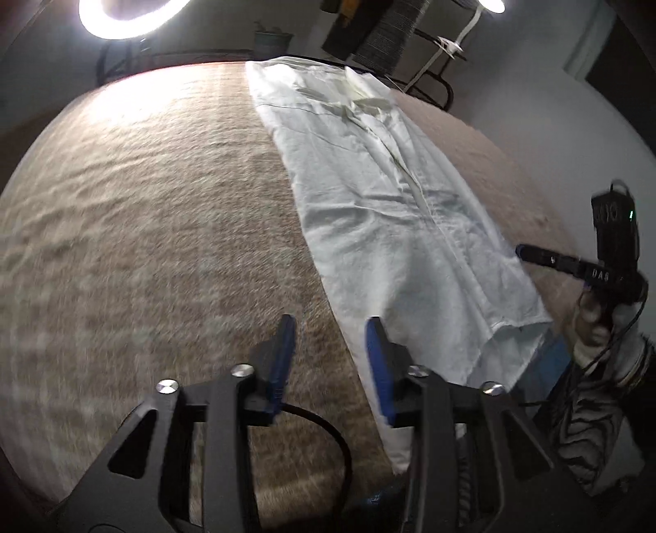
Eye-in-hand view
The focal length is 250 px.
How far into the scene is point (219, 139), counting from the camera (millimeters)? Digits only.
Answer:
201
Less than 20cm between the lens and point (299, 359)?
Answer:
yes
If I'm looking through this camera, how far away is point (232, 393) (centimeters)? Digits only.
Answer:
6.5
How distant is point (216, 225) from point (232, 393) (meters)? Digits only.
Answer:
0.116
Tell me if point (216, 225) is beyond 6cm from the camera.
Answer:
yes
